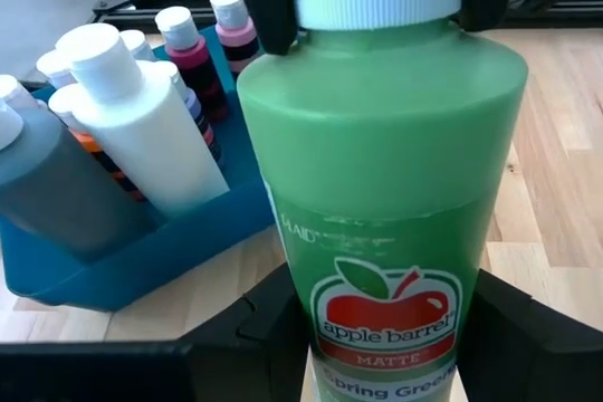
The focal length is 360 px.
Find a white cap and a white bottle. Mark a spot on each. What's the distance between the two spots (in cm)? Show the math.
White cap: pixel (174, 22), depth ≈ 27.9 cm
White bottle: pixel (132, 112), depth ≈ 17.1 cm
Gap across the image ≈ 10.2 cm
Depth gap = 27.9 - 17.1 = 10.8 cm
Distance = √(gap across the image² + depth gap²) = √(10.2² + 10.8²) = 14.9 cm
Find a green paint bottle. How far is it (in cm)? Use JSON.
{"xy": [380, 104], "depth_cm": 4.7}
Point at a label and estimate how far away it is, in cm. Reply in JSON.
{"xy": [385, 273], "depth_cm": 6.1}
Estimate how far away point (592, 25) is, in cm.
41.5
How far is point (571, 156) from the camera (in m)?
0.319
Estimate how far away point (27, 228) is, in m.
0.180
